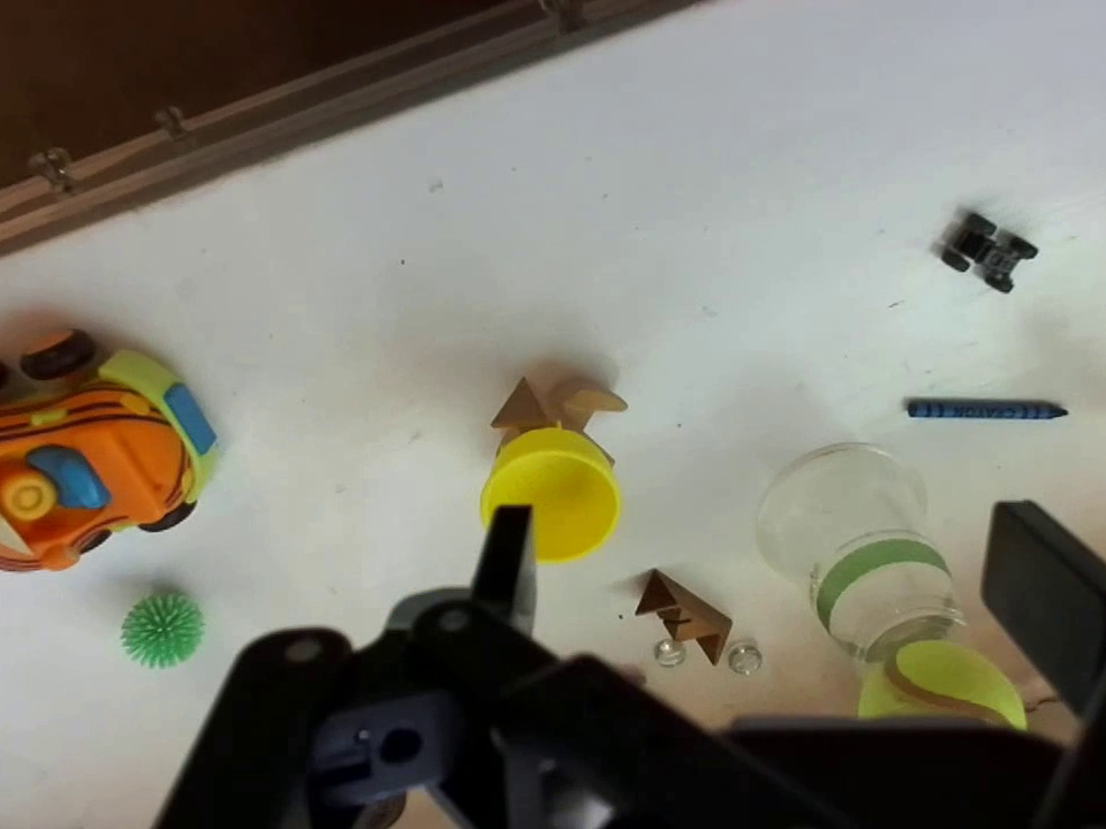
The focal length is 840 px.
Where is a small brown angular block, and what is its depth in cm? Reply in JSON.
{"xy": [696, 623], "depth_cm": 47.0}
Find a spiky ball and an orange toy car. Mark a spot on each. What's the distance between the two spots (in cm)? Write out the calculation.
Spiky ball: at (158, 631), depth ≈ 43.2 cm
Orange toy car: at (55, 468), depth ≈ 35.8 cm
Gap in the image plane ≈ 8.8 cm
Depth gap = 43.2 - 35.8 = 7.4 cm
Distance = √(gap in the image plane² + depth gap²) = √(8.8² + 7.4²) = 11.5 cm
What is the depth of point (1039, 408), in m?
0.44
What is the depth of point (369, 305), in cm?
38.7
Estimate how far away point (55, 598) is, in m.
0.45
